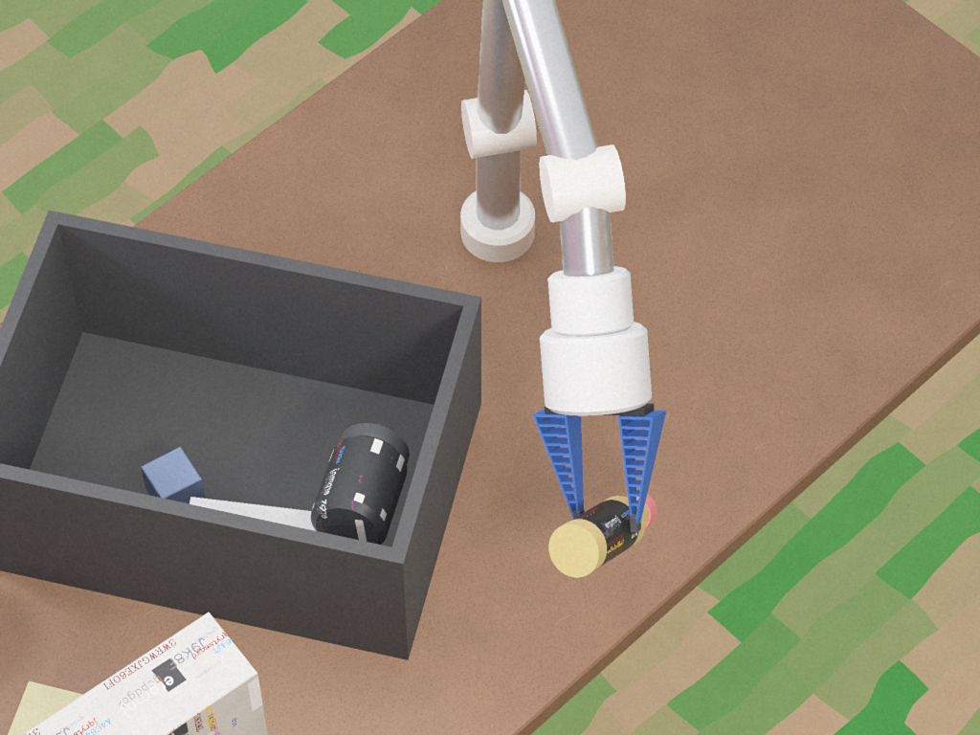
Prompt: Guess how far the block at column 172, row 478 is from the lens. I need it in feet.
Response: 7.4

Prompt: What depth would a depth sensor at the camera report for the jar at column 362, row 484, in feet?
Response: 7.0

Prompt: Estimate the camera's range to the bottle at column 597, row 536. I need it in feet.
Response: 6.6

Prompt: Could you estimate how far point column 171, row 728 is from the camera, in feet?
Response: 6.3

Prompt: What's the range from the camera to point column 172, row 328, in feet?
Response: 7.6

Prompt: How far off is point column 293, row 554 from whoever took this picture, in feet?
Response: 6.8

